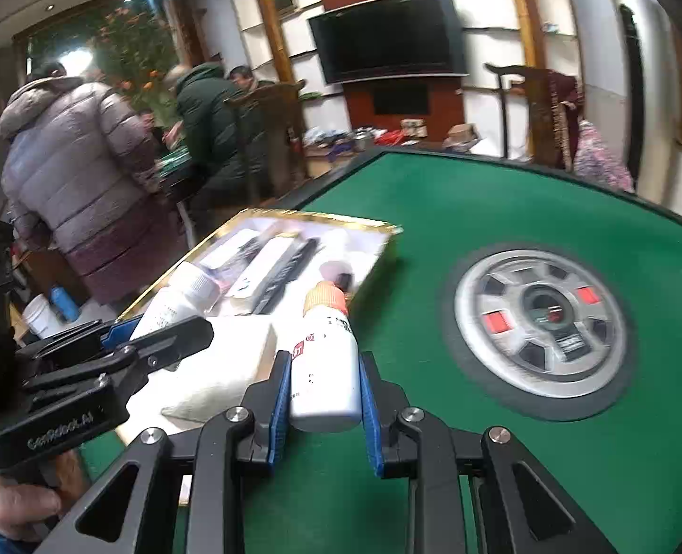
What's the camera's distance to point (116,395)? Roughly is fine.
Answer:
0.08 m.
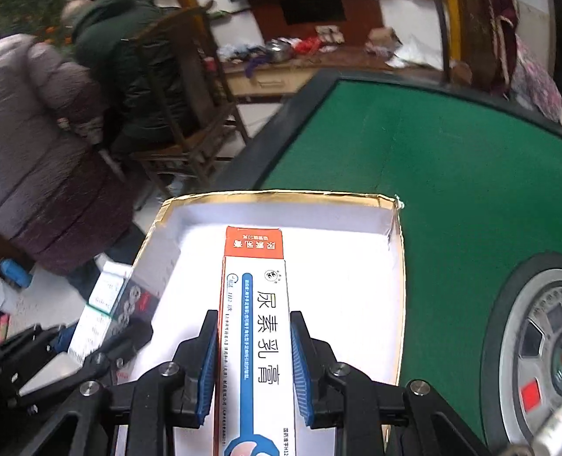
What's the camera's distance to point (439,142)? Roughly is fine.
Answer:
0.31 m.
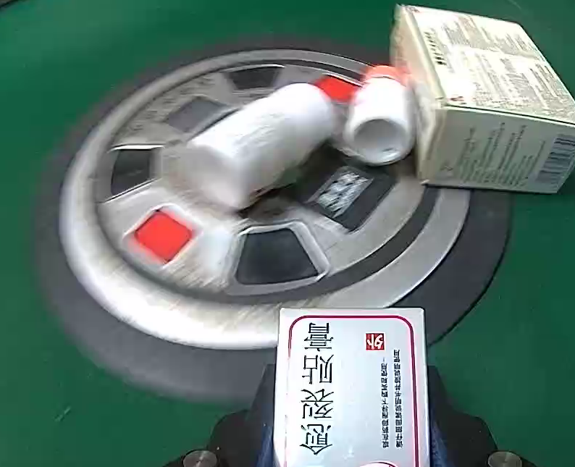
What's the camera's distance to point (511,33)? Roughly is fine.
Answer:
0.21 m.
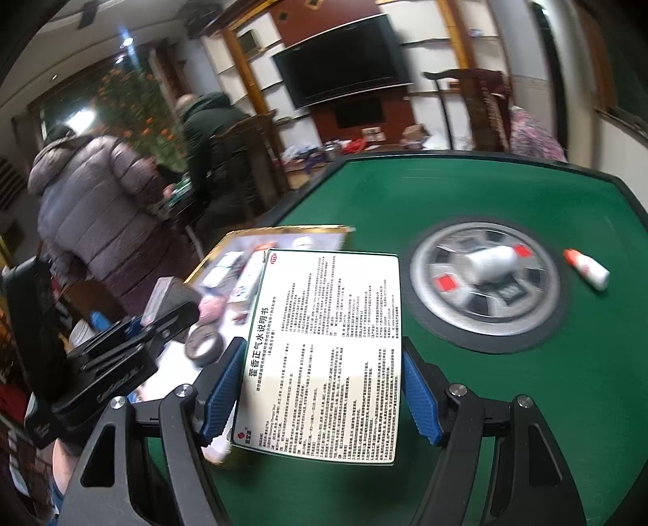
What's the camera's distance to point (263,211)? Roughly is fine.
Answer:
1.29 m.
